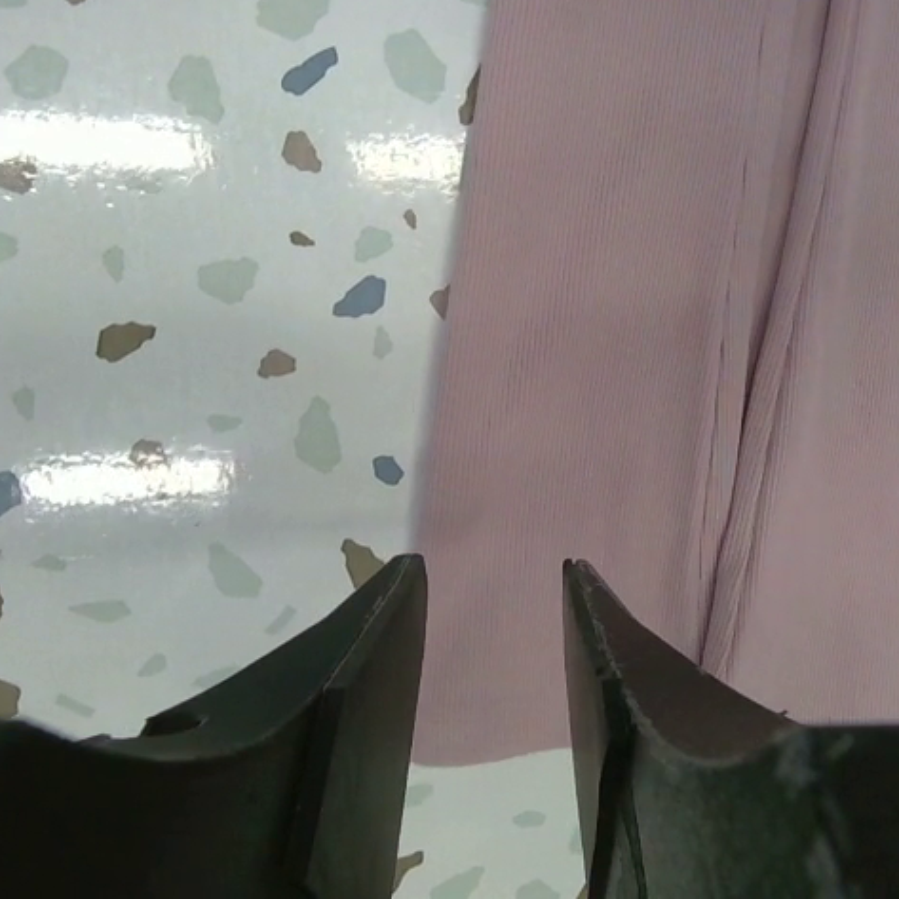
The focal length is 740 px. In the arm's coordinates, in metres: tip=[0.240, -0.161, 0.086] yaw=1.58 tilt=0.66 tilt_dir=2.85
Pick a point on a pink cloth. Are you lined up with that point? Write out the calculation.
Pink cloth: at (745, 206)
Where the gripper would land, going straight down: (443, 478)
Offset right in the picture: about 0.093 m
Offset up in the picture: about 0.081 m
Picture right, in the arm's axes = (cos(yaw), sin(yaw)) = (cos(1.58), sin(1.58)) = (-0.009, 1.000)
Picture up, in the arm's axes = (-sin(yaw), cos(yaw)) = (-1.000, -0.009)
Move = offset right * picture right + offset up * picture up = 0.093 * (-0.009, 1.000) + 0.081 * (-1.000, -0.009) = (-0.082, 0.092) m
Target = tip + move = (0.240, -0.161) + (-0.082, 0.092) = (0.158, -0.069) m
Distance to move = sqrt((-0.082)^2 + 0.092^2) = 0.123 m
Lined up (within 0.02 m)? 0.123 >= 0.02, so no
